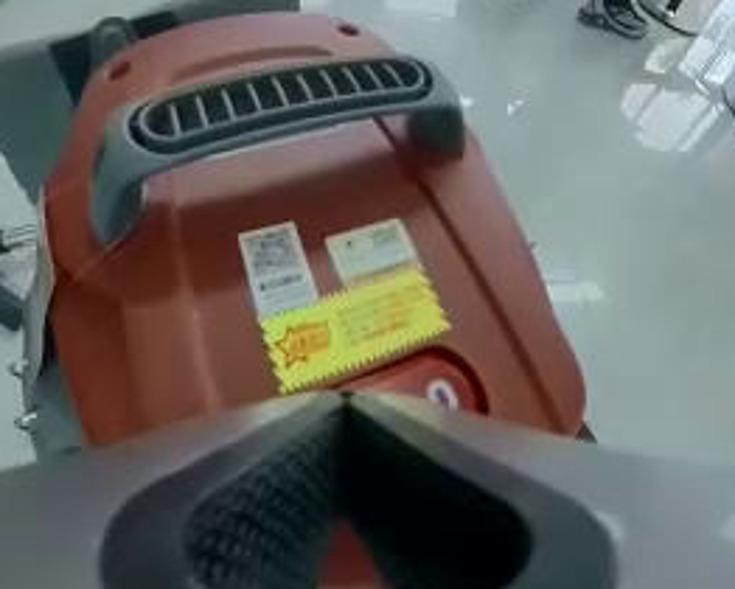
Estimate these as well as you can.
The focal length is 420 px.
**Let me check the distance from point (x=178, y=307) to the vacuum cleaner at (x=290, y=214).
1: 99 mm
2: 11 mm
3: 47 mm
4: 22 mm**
3

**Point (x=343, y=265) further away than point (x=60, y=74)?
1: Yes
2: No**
2

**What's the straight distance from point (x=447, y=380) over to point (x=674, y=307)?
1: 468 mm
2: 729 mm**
2

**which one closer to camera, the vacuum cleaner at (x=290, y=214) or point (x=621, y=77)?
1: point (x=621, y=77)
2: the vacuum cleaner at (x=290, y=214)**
2

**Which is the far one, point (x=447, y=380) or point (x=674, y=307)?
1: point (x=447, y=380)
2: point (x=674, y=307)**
2

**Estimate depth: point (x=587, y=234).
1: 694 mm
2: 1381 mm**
1

